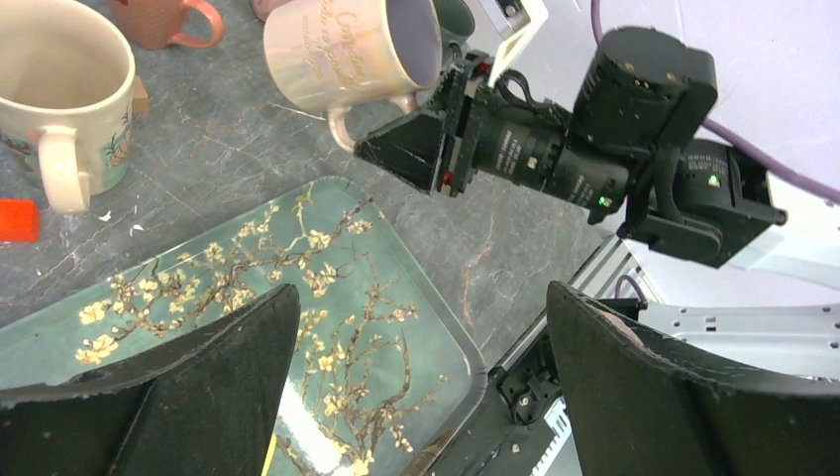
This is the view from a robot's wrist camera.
The lateral offset of the cream mug at pixel 59,69 from the gripper fingertips is 27.3 centimetres to the left.
The axial distance from the jaws to the cream mug at pixel 59,69 is 22.3 centimetres.
